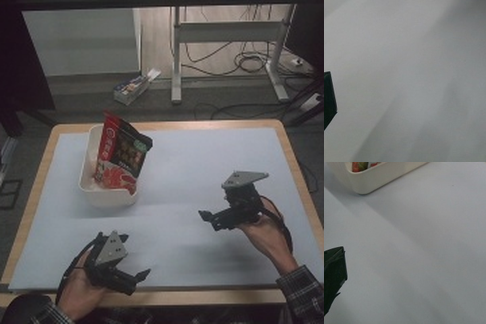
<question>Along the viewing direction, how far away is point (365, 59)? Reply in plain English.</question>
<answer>The range from the camera to point (365, 59) is 0.173 metres.</answer>
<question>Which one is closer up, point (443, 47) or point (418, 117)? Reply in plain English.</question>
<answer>Out of point (443, 47) and point (418, 117), closest to the camera is point (418, 117).</answer>
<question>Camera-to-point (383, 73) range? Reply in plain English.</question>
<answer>Point (383, 73) has a depth from the camera of 0.162 metres.</answer>
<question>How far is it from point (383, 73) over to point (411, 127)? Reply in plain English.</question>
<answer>The distance from point (383, 73) to point (411, 127) is 0.057 metres.</answer>
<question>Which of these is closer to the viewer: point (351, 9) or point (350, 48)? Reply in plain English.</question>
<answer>Of point (351, 9) and point (350, 48), the lower depth value goes to point (350, 48).</answer>
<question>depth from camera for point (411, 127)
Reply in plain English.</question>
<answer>The z-distance from the camera to point (411, 127) is 0.132 metres.</answer>
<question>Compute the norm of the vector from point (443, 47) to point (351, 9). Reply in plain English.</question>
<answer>Point (443, 47) and point (351, 9) sit about 0.126 metres from each other.</answer>
